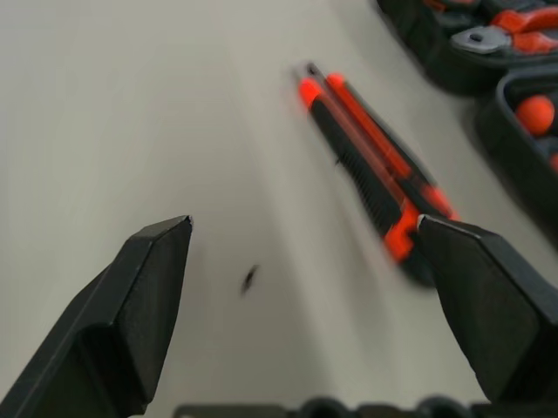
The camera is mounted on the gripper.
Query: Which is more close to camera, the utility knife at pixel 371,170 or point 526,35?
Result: utility knife at pixel 371,170
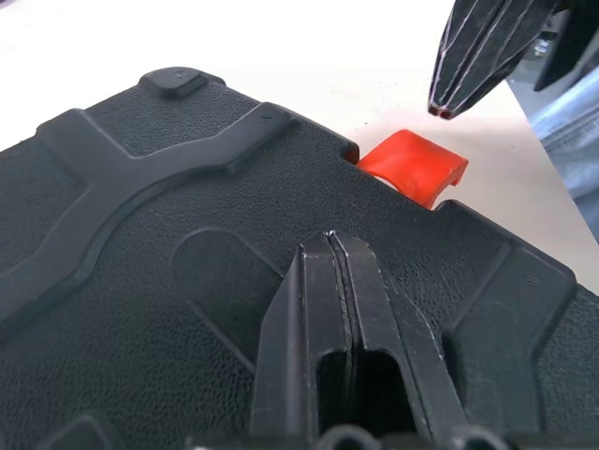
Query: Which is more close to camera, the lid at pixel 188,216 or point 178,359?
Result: point 178,359
